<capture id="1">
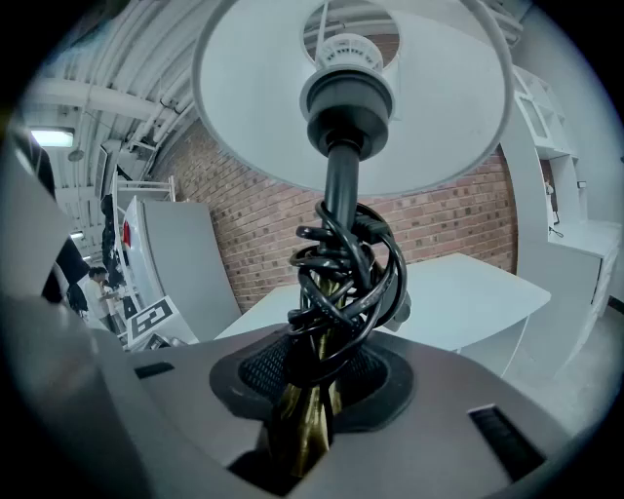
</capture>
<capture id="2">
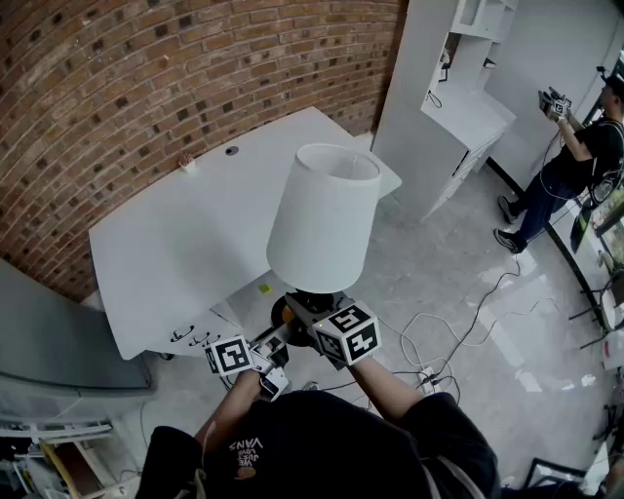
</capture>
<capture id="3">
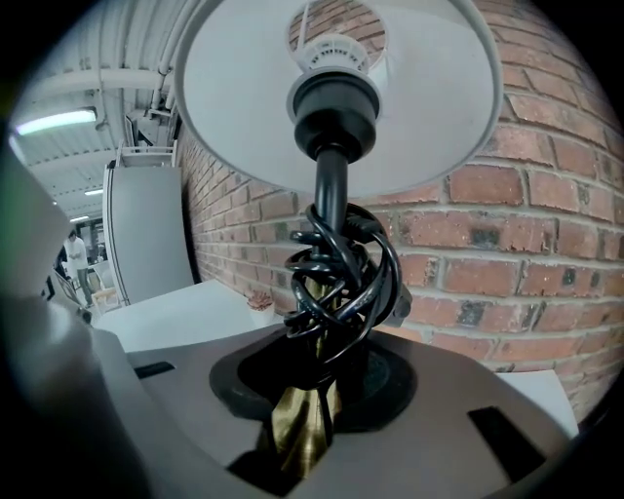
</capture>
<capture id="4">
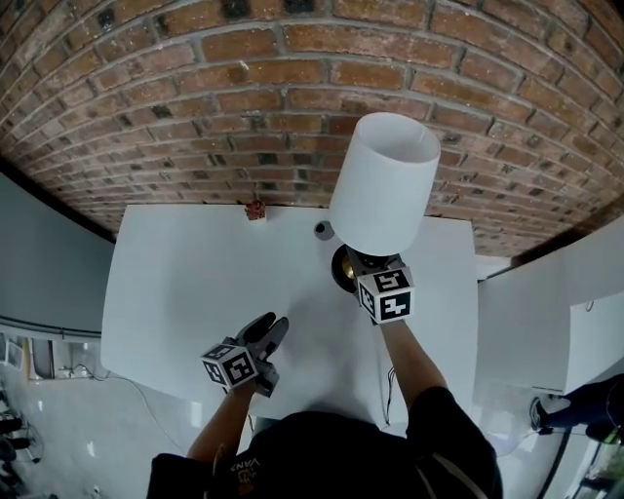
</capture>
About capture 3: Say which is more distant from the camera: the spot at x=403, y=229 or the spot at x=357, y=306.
That's the spot at x=403, y=229.
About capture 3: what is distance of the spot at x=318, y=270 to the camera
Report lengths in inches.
Depth: 3.0 in.
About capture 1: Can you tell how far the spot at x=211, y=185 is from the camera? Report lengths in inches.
40.6 in or so.
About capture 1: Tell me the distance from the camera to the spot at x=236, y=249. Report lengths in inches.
The spot at x=236, y=249 sits about 42.1 in away.
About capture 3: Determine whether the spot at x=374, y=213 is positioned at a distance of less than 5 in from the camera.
No.
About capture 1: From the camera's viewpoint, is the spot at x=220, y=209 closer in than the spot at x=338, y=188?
No.
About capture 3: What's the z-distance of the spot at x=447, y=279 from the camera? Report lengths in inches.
Around 6.2 in.
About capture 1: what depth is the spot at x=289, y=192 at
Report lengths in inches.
About 34.4 in from the camera.
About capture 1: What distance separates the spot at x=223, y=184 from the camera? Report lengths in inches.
Estimated at 39.2 in.
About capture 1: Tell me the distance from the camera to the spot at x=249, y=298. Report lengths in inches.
I'd say 44.6 in.
